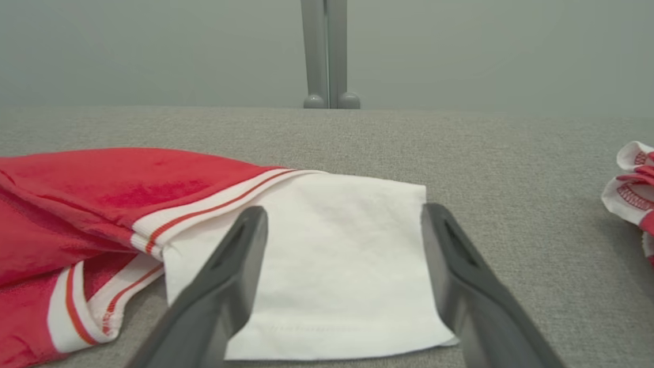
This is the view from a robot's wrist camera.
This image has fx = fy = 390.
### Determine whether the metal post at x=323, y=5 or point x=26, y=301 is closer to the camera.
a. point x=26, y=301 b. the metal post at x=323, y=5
a

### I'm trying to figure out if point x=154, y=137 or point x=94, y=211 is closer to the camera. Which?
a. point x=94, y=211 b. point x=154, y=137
a

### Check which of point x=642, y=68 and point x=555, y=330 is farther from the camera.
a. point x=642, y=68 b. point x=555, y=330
a

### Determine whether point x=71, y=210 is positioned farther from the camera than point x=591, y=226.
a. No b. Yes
a

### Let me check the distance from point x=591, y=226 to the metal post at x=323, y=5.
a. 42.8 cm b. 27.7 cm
a

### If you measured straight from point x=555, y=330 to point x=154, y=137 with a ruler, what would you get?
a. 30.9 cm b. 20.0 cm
a

